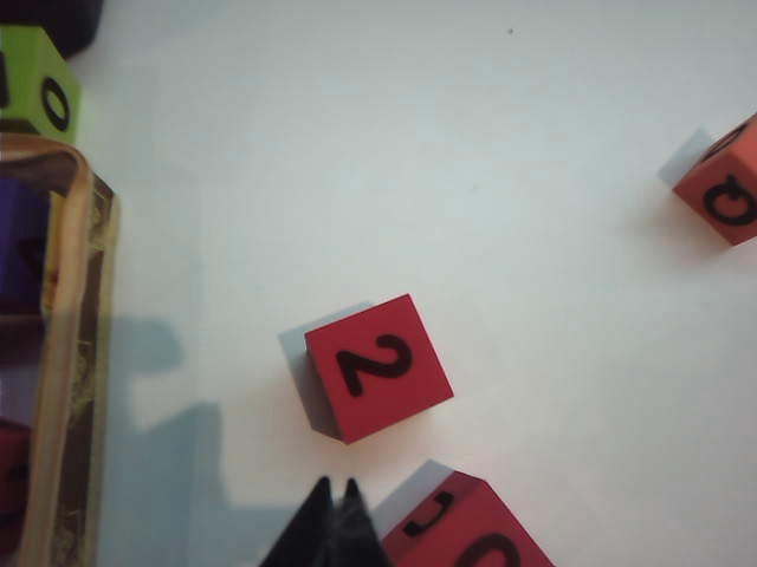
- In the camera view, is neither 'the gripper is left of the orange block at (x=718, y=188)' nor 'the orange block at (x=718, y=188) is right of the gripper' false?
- yes
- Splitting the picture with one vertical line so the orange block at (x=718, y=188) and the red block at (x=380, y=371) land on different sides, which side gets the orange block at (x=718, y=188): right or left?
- right
